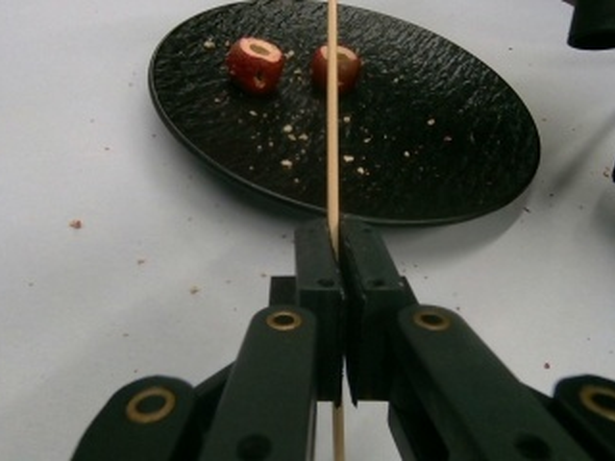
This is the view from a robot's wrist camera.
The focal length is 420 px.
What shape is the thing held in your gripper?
It is a long, thin, straight stick.

How far does the camera sit from the plate @ [458, 123] (metres)? Round it. Return JSON.
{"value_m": 0.24}

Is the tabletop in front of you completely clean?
No, there are small crumbs scattered on it.

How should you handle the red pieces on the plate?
Gently, without squashing them.

